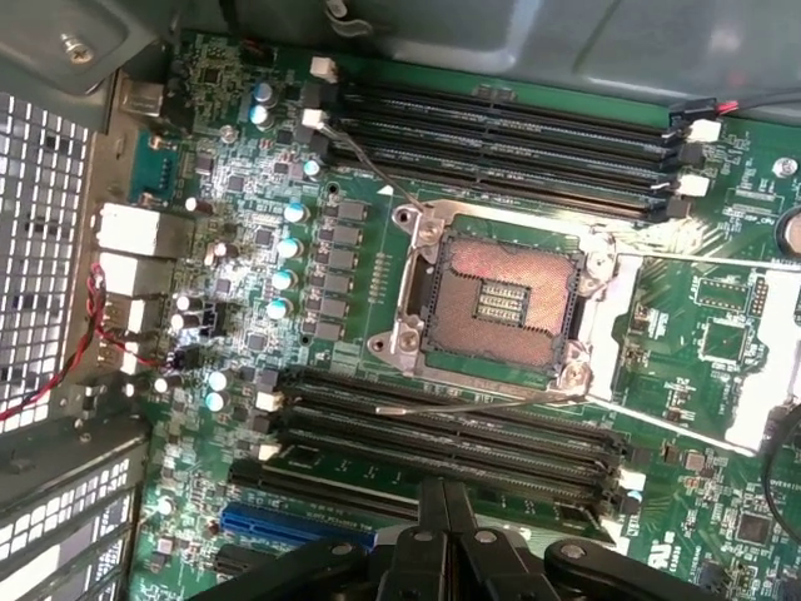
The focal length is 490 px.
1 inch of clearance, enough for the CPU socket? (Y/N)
N

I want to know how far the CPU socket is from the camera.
8.2 inches

